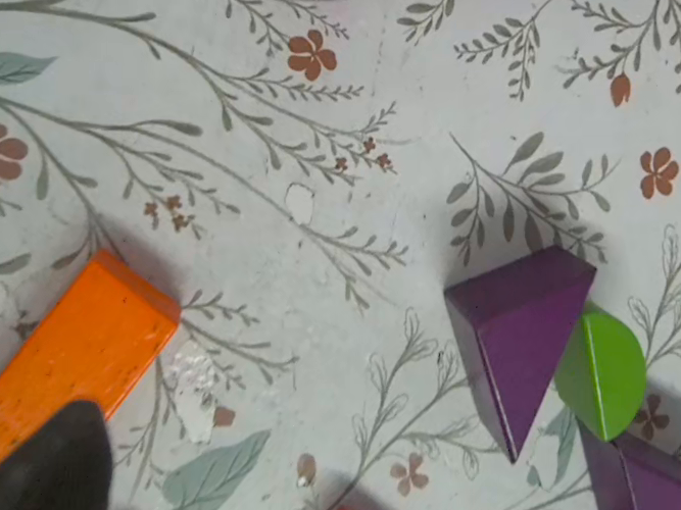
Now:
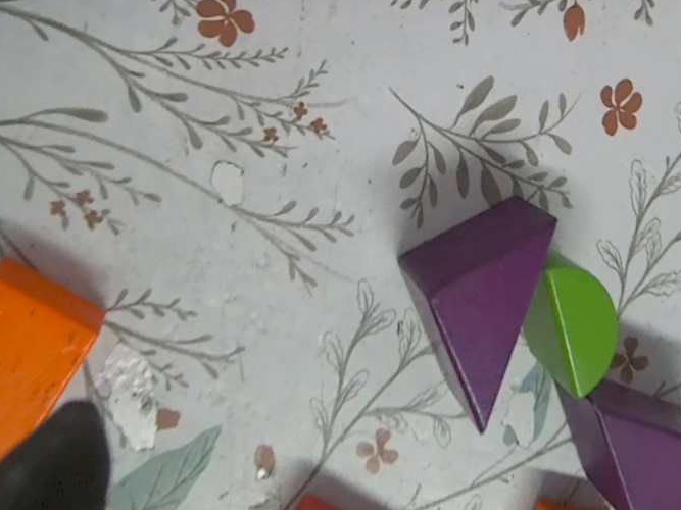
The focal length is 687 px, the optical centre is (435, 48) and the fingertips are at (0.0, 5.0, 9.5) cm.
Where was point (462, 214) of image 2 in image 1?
[505, 257]
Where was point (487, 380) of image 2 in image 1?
[521, 415]
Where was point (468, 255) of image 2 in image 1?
[508, 295]
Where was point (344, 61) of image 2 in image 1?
[412, 104]
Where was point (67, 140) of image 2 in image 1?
[166, 149]
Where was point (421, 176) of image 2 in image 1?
[471, 217]
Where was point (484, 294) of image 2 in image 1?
[526, 330]
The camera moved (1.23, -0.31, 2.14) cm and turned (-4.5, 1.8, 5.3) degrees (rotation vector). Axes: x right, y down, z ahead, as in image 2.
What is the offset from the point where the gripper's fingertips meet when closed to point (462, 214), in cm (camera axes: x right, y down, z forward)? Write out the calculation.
In image 1: (505, 257)
Lens distortion: small
With the camera's turn undone = (505, 257) rotated by (4.5, -1.8, -5.3) degrees = (498, 193)
Disparity in x = 498 − 462 = 36 px
Pixels from centre = 498 − 435 = 63 px
Depth = (focal length × move right − pixels from centre × move ahead) / disparity = (687 × 1.23 − 63 × 2.14) / 36 = (845.01 − 134.82) / 36 = 710.19 / 36 = 19.7 cm
Right of the camera ≈ 0.8 cm
Down from the camera ≈ 4.5 cm
From the fingertips = (right, down, depth) − fingertips = (0.8, 4.5, 19.7) − (0.0, 5.0, 9.5) = (0.8, -0.5, 10.2) cm
Between the fingers? no
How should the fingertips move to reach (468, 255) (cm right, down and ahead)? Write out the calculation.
In image 1: (508, 295)
Lens distortion: small
With the camera's turn undone = (508, 295) rotated by (4.5, -1.8, -5.3) degrees = (504, 228)
Disparity in x = 504 − 468 = 36 px
Pixels from centre = 504 − 435 = 69 px
Depth = (focal length × move right − pixels from centre × move ahead) / disparity = (687 × 1.23 − 69 × 2.14) / 36 = (845.01 − 147.66) / 36 = 697.35 / 36 = 19.4 cm
Right of the camera ≈ 0.9 cm
Down from the camera ≈ 5.5 cm
From the fingertips = (right, down, depth) − fingertips = (0.9, 5.5, 19.4) − (0.0, 5.0, 9.5) = (0.9, 0.5, 9.9) cm
Between the fingers? no
